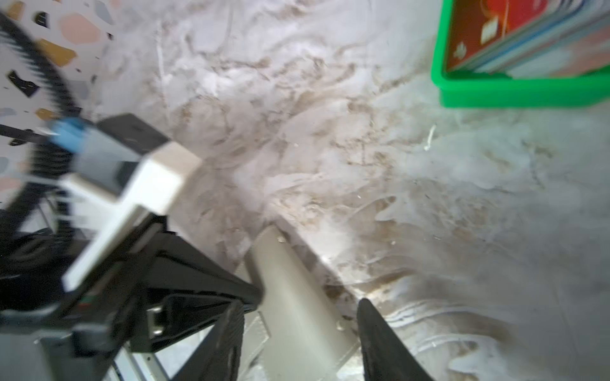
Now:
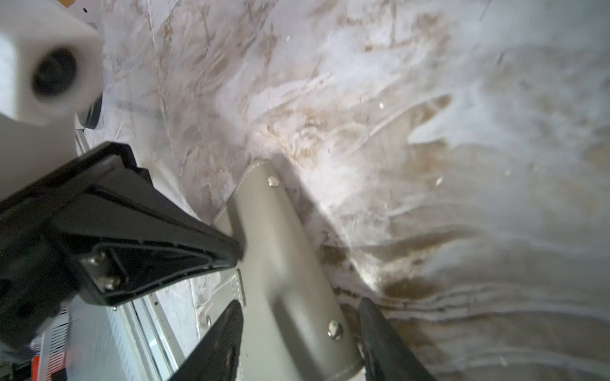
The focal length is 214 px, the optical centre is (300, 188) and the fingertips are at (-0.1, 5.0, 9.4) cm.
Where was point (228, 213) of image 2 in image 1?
[246, 266]
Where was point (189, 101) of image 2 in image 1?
[205, 172]
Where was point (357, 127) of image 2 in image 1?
[345, 208]
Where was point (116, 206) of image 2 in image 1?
[178, 265]
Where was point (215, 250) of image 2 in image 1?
[245, 296]
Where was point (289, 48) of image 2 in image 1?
[297, 151]
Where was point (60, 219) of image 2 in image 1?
[148, 277]
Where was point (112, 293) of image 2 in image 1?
[157, 339]
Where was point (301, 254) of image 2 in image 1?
[312, 292]
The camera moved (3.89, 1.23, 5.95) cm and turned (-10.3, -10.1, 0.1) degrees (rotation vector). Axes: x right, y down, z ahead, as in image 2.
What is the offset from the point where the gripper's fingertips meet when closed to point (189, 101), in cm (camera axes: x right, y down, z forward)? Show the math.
Match in image 1: (205, 172)
Lens distortion: small
With the camera's turn undone = (205, 172) rotated by (10.3, 10.1, -0.1) degrees = (245, 135)
Disparity in x = 245 - 189 = 56 px
Pixels from centre = 245 - 300 = -55 px
Depth = (focal length * move right - pixels from centre * move ahead) / disparity = (214 * 3.89 - (-55) * 5.95) / 56 = (832.46 - (-327.25)) / 56 = 1159.71 / 56 = 20.7 cm
Right of the camera ~ -10.8 cm
Down from the camera ~ -7.9 cm
Offset = (right, down, depth) - fingertips = (-10.8, -7.9, 20.7) - (-0.1, 5.0, 9.4) = (-10.7, -12.9, 11.3) cm
Between the fingers? no
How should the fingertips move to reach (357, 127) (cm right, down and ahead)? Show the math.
Match in image 1: (345, 208)
Lens distortion: small, but non-square pixels can throw off triangulation
Estimated depth ~ 10.6 cm
Right of the camera ~ 2.8 cm
Down from the camera ~ -2.8 cm
Offset = (right, down, depth) - fingertips = (2.8, -2.8, 10.6) - (-0.1, 5.0, 9.4) = (2.9, -7.8, 1.2) cm
Between the fingers? no
